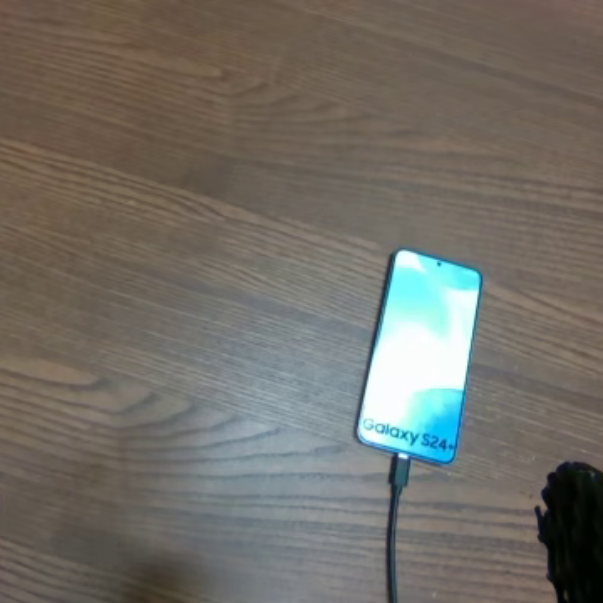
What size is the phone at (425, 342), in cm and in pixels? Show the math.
Actual size ≈ 15.4 cm
Edge pixels: (404, 452), (442, 260)
Apparent size = sqrt((442 - 404)^2 + (452 - 260)^2) = 196 px
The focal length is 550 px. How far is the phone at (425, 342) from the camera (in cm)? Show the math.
Depth = focal length * actual size / apparent size = 550 * 15.4 / 196 = 43.2 cm
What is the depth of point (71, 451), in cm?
37.8
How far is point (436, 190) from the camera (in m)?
0.466
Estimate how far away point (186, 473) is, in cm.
38.2
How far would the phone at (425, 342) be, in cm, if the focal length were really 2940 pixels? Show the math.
Depth = focal length * actual size / apparent size = 2940 * 15.4 / 196 = 231.0 cm
